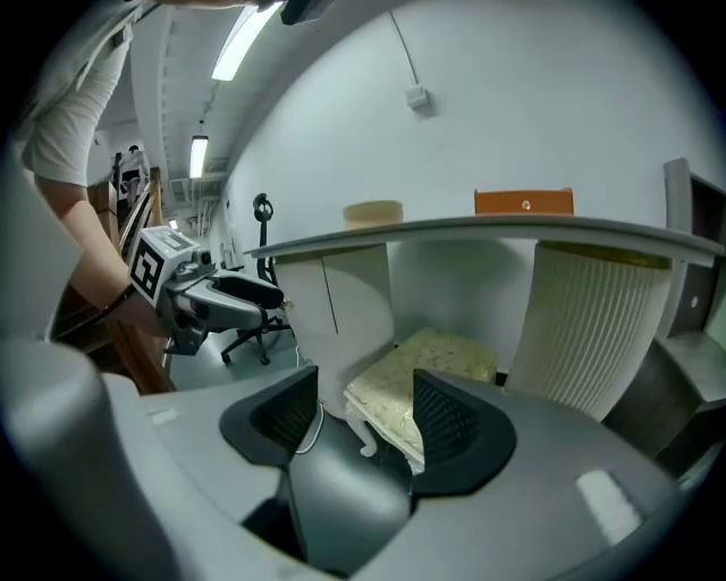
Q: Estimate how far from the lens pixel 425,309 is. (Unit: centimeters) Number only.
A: 82.5
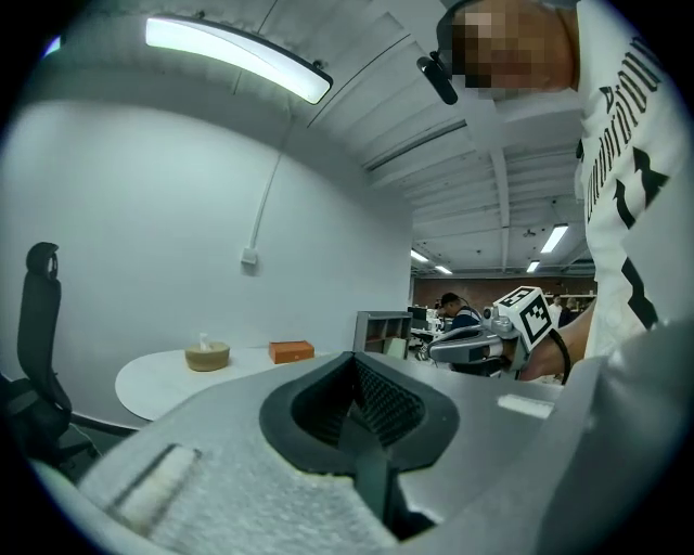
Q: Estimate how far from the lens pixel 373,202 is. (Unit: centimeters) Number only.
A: 174.6
